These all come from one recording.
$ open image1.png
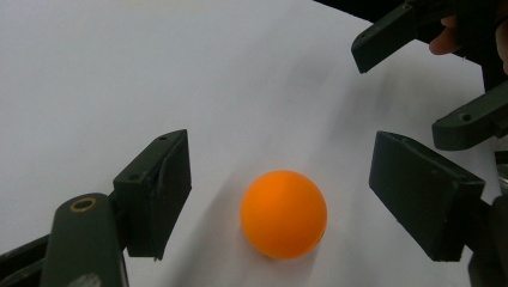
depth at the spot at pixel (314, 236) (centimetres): 10.9
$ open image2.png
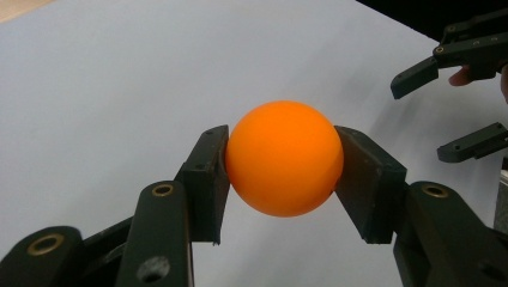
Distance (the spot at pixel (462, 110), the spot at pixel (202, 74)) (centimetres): 29.6
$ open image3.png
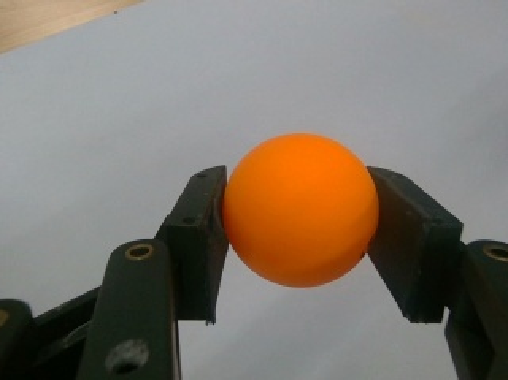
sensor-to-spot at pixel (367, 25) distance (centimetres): 34.9
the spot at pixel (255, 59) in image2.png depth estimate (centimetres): 29.2
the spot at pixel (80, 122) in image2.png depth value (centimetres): 22.4
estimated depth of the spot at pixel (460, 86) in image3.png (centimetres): 32.3
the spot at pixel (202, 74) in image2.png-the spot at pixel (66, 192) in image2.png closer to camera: spot at pixel (66, 192) in image2.png
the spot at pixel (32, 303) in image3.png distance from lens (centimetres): 19.8
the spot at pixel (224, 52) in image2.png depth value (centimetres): 29.0
